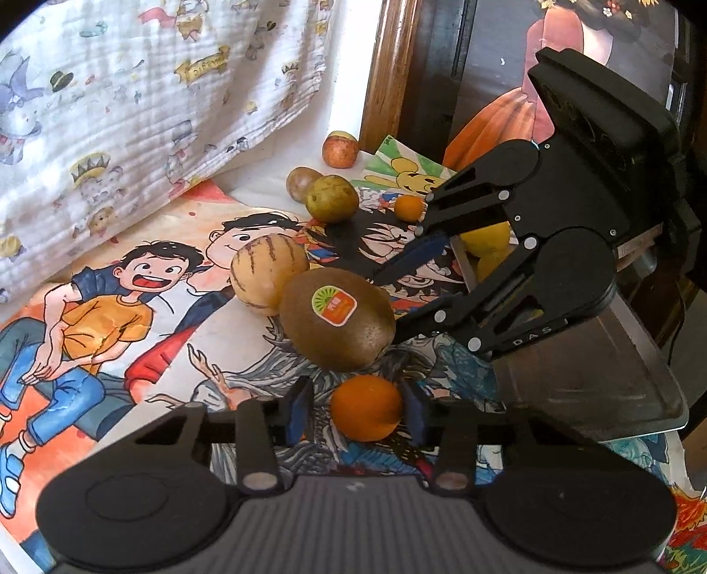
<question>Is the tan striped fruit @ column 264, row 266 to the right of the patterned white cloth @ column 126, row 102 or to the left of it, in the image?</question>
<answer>right</answer>
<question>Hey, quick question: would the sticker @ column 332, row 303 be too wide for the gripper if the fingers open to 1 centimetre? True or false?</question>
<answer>True</answer>
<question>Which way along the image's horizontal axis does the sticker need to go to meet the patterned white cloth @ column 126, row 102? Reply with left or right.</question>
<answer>left</answer>
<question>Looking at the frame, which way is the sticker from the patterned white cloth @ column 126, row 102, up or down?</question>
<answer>down</answer>
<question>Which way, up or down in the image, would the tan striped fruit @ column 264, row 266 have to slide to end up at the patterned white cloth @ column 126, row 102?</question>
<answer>up</answer>
